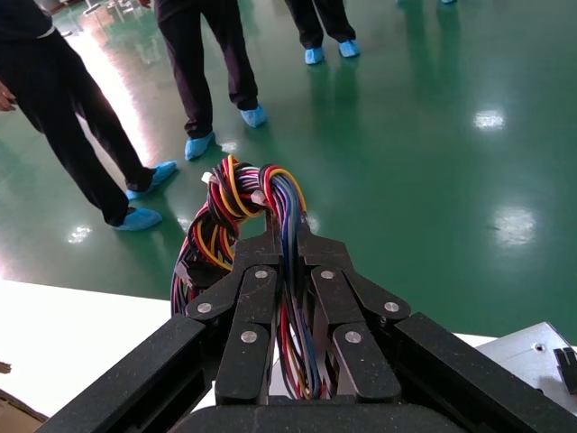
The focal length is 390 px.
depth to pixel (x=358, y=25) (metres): 2.92
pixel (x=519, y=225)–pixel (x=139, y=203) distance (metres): 1.65
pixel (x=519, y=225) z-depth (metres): 1.36
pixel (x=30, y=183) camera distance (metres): 2.44
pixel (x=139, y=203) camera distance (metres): 1.97
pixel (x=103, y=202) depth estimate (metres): 1.65
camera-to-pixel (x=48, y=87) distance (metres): 1.28
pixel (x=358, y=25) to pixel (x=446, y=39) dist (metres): 0.73
